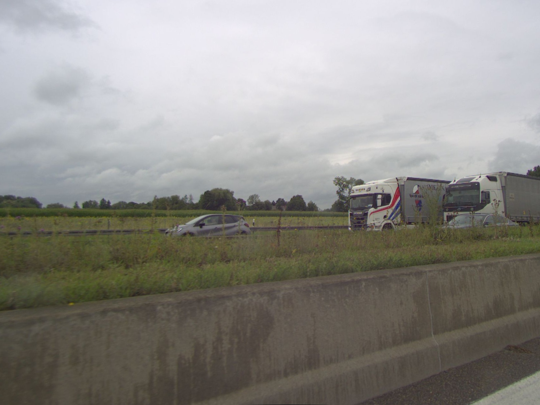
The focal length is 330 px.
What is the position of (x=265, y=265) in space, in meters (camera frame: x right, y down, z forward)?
(-0.04, 0.58, 3.20)

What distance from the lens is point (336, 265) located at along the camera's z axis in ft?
9.86

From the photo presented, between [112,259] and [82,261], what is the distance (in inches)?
17.0

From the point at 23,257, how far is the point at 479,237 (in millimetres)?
7046

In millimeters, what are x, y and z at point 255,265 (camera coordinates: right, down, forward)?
(-124, 557, 3093)

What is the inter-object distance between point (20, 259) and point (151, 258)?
1.22 meters

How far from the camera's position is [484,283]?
11.6 feet

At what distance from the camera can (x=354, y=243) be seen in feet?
16.3

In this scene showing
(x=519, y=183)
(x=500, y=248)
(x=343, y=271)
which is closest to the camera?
(x=343, y=271)

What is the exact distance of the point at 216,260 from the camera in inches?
155

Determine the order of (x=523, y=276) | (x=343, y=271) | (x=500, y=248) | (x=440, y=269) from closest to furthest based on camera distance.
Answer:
(x=343, y=271), (x=440, y=269), (x=523, y=276), (x=500, y=248)

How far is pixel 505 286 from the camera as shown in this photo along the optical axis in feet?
12.2

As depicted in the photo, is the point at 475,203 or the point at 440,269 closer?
the point at 440,269

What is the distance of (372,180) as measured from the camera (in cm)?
2344

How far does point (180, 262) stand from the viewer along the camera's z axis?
146 inches

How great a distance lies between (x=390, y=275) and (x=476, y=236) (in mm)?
4695

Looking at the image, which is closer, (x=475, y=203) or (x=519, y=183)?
(x=475, y=203)

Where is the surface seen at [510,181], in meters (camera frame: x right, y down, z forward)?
(15.50, -1.28, 20.48)

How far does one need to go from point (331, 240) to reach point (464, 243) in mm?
2251

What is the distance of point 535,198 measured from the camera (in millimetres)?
21796

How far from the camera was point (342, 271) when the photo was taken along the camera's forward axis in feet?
9.77

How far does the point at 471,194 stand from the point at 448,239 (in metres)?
18.6

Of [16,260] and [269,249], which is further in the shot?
[269,249]
